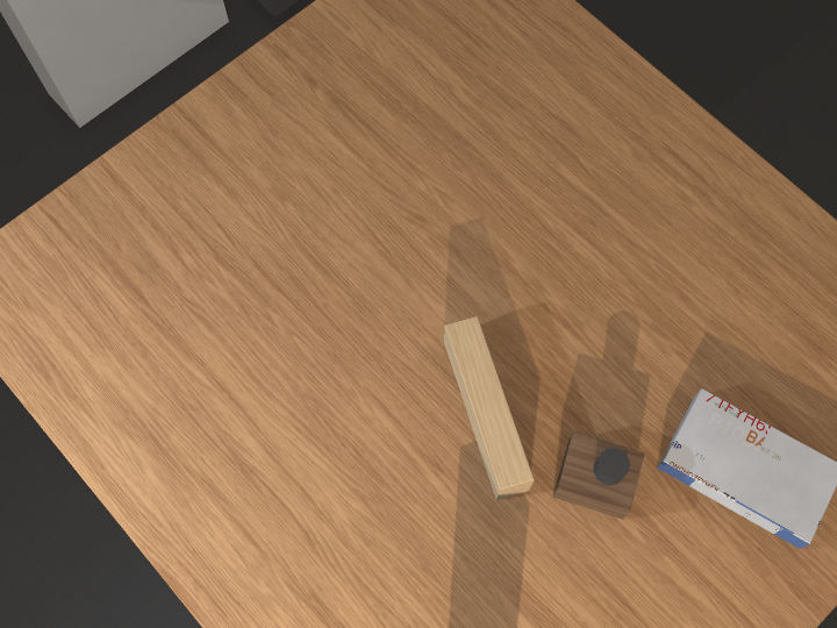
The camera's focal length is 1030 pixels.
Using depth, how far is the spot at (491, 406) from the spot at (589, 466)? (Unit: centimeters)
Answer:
12.4 centimeters.
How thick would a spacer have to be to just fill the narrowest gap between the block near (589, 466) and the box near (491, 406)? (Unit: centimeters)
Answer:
2.7 centimeters.
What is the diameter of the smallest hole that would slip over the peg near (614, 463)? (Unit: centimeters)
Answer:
3.3 centimeters.
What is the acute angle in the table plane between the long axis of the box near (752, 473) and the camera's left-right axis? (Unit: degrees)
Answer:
31 degrees.
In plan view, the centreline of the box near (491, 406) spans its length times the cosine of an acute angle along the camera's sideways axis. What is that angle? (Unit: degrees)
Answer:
73 degrees.
